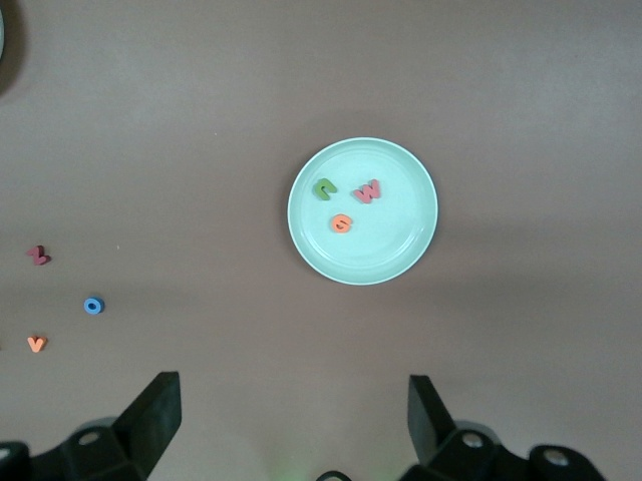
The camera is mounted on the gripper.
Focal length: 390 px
Do you have the green plate in sight? True or false?
True
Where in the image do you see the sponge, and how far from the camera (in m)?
No sponge in view, so I can't say.
